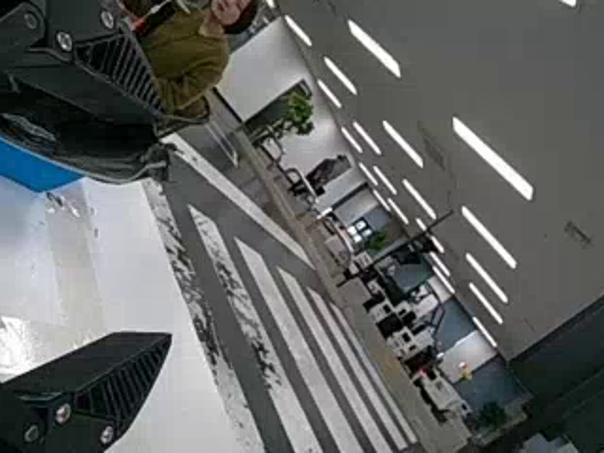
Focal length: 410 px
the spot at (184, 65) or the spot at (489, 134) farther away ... spot at (489, 134)
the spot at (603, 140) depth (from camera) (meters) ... 2.7
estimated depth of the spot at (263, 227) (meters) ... 5.5
